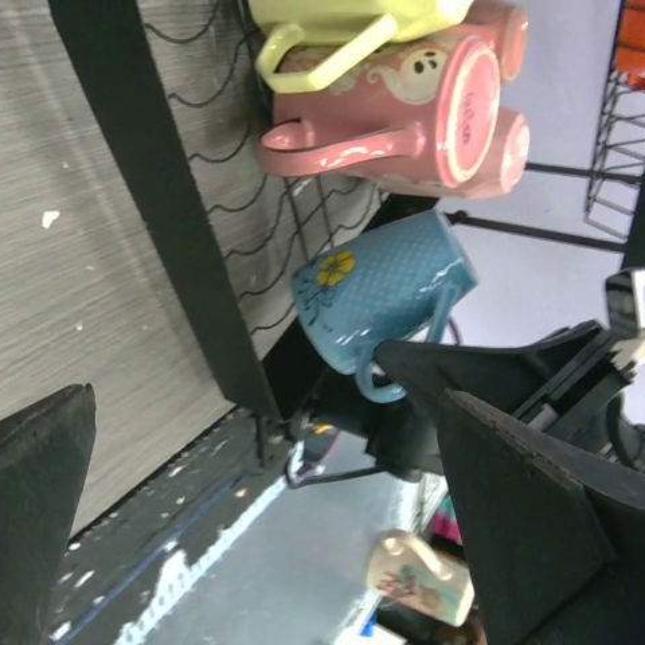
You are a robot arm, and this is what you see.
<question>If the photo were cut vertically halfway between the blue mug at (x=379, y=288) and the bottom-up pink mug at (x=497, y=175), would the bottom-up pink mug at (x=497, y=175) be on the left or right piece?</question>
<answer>right</answer>
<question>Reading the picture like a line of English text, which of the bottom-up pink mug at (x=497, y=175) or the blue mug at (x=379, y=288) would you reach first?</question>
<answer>the blue mug</answer>
